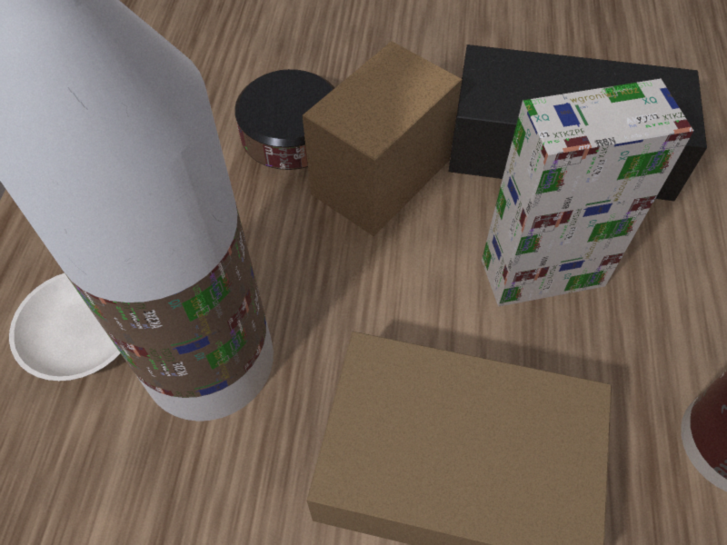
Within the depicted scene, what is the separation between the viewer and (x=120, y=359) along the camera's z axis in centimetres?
47.0

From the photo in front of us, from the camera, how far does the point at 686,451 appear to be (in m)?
0.434

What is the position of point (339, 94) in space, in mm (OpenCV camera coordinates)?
(-17, -124, 480)

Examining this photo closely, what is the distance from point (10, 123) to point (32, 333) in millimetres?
270

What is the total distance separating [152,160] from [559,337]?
320mm

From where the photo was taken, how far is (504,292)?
47.4 centimetres

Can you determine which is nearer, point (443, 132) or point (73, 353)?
point (73, 353)

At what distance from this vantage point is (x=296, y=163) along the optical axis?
1.794ft

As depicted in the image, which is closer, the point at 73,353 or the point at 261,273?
the point at 73,353

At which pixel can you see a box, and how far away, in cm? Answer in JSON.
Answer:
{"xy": [462, 450], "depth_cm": 38.5}

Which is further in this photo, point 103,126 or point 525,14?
point 525,14

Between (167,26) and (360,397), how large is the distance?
1.420 ft

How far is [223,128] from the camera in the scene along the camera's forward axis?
0.582 meters

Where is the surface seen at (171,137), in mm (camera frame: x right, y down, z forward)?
(-71, -50, 257)

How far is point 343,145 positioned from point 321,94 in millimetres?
110

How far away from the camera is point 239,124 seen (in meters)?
0.542

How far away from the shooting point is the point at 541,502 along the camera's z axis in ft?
1.212

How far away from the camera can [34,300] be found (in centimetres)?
47.8

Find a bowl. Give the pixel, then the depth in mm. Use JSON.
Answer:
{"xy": [59, 333], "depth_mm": 476}
